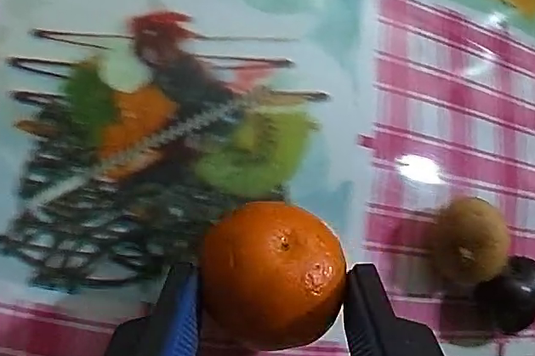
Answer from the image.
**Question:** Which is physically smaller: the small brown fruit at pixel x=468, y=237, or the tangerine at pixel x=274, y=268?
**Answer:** small brown fruit

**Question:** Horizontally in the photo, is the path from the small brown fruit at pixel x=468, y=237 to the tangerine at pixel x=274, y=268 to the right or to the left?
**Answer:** left

